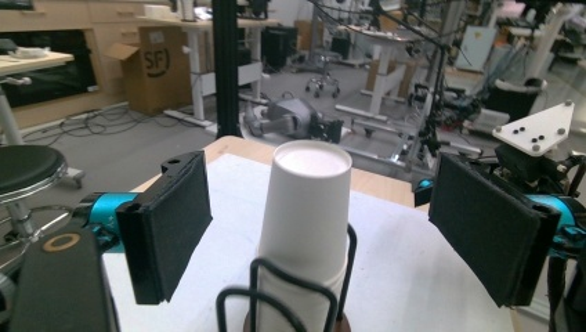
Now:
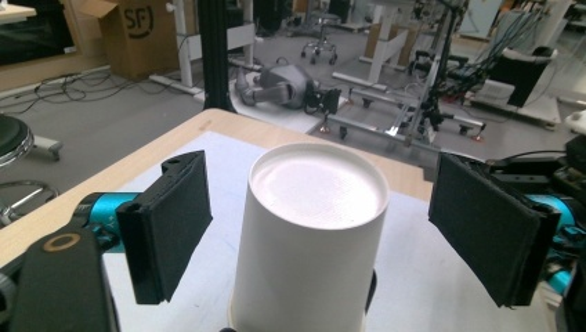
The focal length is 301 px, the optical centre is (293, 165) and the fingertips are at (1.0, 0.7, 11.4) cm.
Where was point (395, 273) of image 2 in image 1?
[383, 259]
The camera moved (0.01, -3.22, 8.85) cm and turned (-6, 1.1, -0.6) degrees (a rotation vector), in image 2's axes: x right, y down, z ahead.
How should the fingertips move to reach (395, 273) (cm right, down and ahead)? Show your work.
In image 1: (383, 259)
Lens distortion: small
Without the rotation = (383, 259) rotated by (6, -1.1, 0.6) degrees = (374, 226)
Disparity in y = 226 − 273 = -47 px
Pixels from centre = 226 − 165 = 61 px
Depth = (focal length × move down − pixels from centre × move ahead) / disparity = (301 × (-3.22) − 61 × 8.85) / (-47) = (-969.22 − 539.85) / (-47) = -1509.07 / (-47) = 32.1 cm
Right of the camera = (x − centre x) × depth / focal length = (395 − 293) × 32.1 / 301 = 10.9 cm
Down from the camera = (y − centre y) × depth / focal length = (273 − 165) × 32.1 / 301 = 11.5 cm
From the fingertips = (right, down, depth) − fingertips = (10.9, 11.5, 32.1) − (1.0, 0.7, 11.4) = (9.9, 10.8, 20.7) cm
Between the fingers? no
